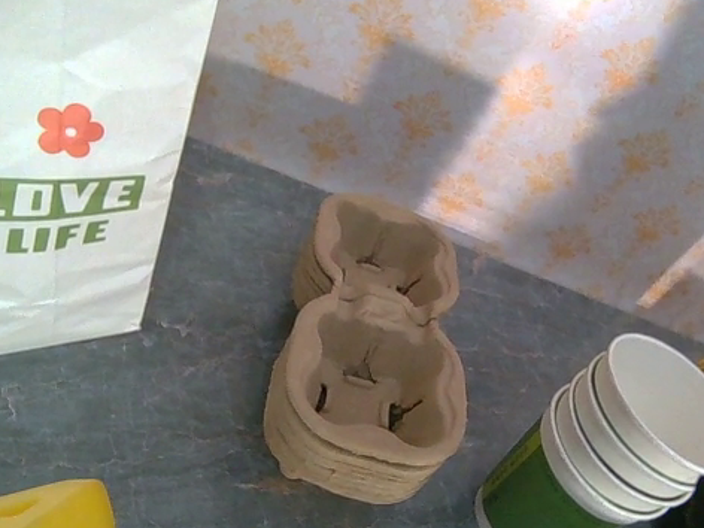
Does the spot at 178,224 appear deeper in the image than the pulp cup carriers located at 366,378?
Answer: yes
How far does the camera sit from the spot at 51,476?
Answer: 31 cm
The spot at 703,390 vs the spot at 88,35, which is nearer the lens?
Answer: the spot at 88,35
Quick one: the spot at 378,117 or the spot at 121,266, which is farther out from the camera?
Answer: the spot at 378,117
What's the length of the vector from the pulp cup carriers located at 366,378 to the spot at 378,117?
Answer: 28 cm
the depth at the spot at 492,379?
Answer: 49 cm
